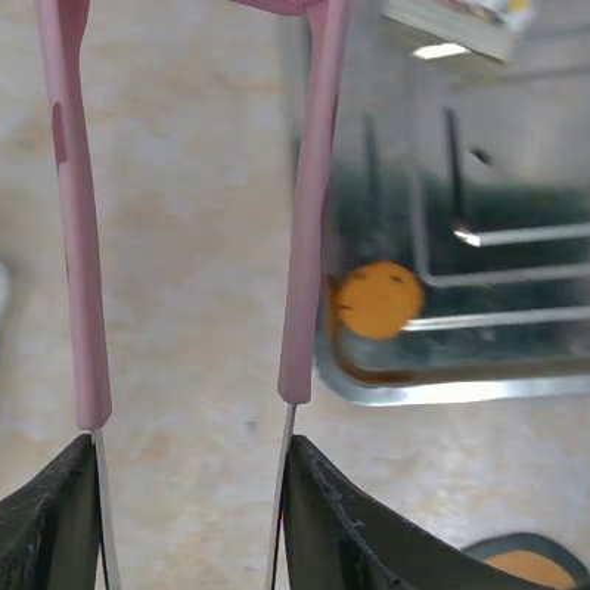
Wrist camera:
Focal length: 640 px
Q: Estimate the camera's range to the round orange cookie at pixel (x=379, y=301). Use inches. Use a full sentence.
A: The depth of the round orange cookie at pixel (x=379, y=301) is 13.8 inches.
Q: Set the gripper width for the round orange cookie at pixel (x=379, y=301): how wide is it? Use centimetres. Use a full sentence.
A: Measured across, the round orange cookie at pixel (x=379, y=301) comes to 4.5 centimetres.
